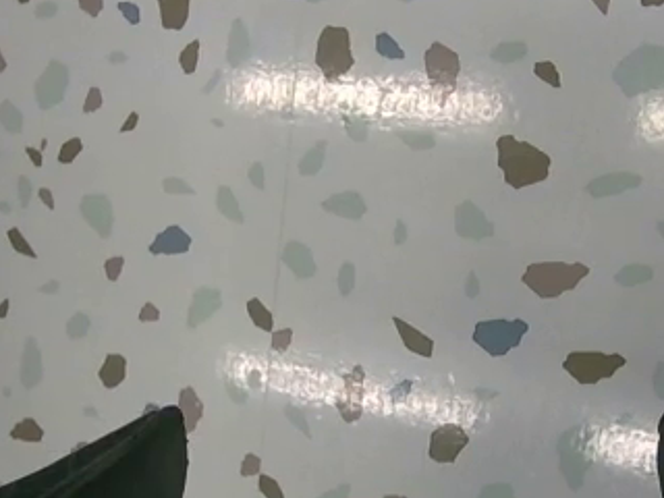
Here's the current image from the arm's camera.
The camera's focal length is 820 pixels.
What distance separates point (54, 34) from the camera?
Answer:
35.0 centimetres
what is distance between point (401, 366) and point (548, 413)
Answer:
5.4 centimetres
More than 60 centimetres between the camera and point (310, 310)?
Answer:
No
